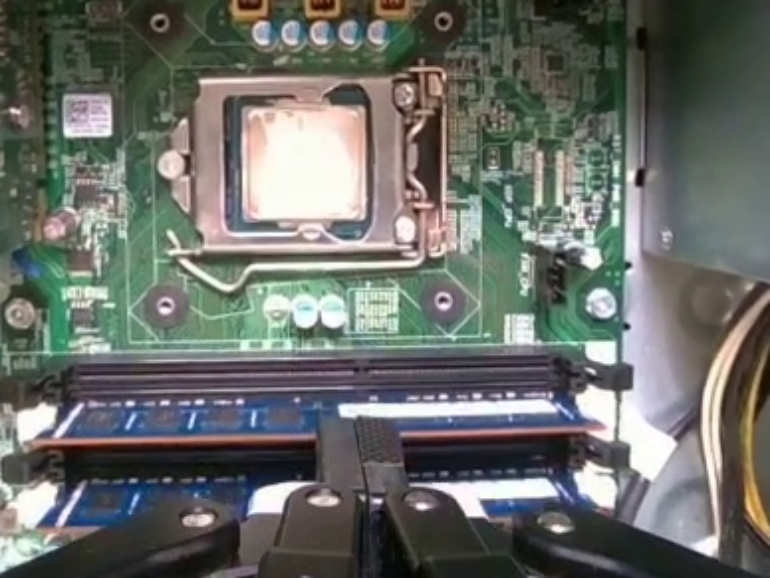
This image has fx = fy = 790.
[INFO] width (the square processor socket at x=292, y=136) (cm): 3.2
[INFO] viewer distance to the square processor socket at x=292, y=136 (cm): 20.5
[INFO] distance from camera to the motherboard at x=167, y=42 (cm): 20.7
